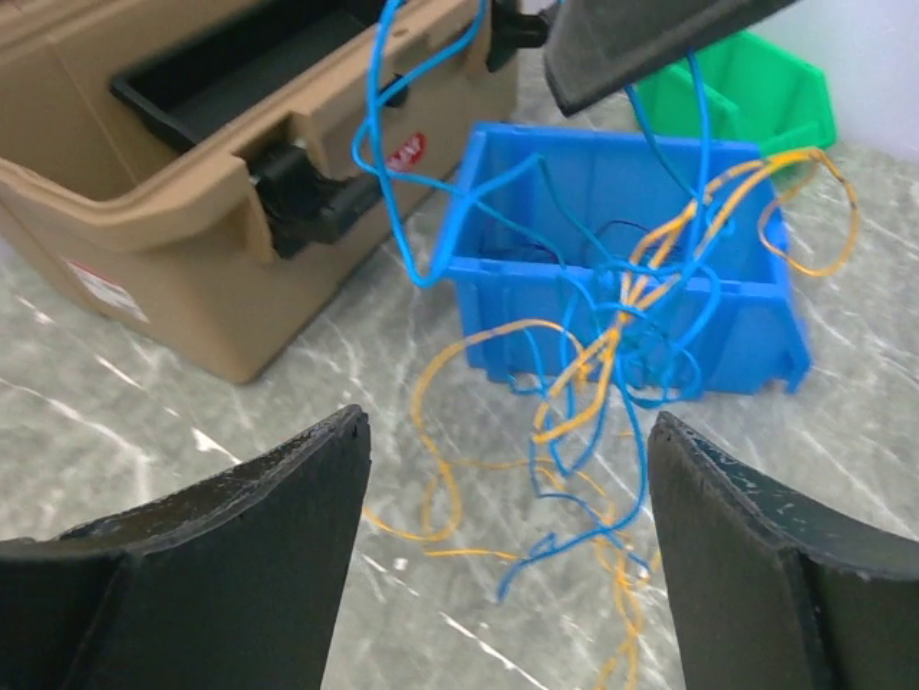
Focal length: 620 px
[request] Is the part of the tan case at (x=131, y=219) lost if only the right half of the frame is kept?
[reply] yes
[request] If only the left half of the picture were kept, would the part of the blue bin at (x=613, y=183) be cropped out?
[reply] yes
